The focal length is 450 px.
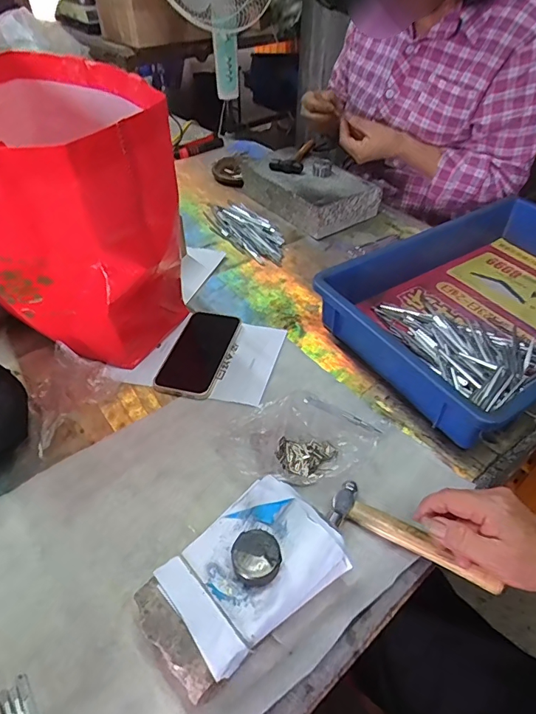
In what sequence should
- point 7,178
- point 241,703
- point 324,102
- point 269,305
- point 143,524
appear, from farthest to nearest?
point 324,102
point 269,305
point 143,524
point 7,178
point 241,703

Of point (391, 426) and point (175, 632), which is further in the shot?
point (391, 426)

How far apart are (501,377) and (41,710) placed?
0.523 m

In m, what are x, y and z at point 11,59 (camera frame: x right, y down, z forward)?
(-0.283, -0.329, 0.496)

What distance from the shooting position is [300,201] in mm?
771

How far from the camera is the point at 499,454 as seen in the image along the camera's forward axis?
47.7 cm

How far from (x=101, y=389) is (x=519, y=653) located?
1.647ft

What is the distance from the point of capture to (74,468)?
472 mm

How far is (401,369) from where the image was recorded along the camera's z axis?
1.663ft

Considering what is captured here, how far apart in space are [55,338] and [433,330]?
479mm

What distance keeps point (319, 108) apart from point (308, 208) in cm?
17.5

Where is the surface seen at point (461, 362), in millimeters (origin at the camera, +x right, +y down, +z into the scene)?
(228, 7, 529)

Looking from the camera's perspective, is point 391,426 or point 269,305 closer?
point 391,426

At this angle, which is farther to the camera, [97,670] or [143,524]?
[143,524]

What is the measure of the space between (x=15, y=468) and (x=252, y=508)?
0.866 ft

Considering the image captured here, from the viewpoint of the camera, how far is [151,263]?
506 mm

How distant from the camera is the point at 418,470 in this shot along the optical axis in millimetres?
468

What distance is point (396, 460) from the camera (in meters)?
0.477

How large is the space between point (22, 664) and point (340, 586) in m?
0.262

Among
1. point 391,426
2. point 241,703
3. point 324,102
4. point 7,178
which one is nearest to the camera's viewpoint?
point 241,703

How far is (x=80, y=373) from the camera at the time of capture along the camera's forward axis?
548 mm

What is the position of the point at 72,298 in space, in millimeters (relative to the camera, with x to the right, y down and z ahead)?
(-227, -68, 521)

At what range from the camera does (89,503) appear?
44.6cm
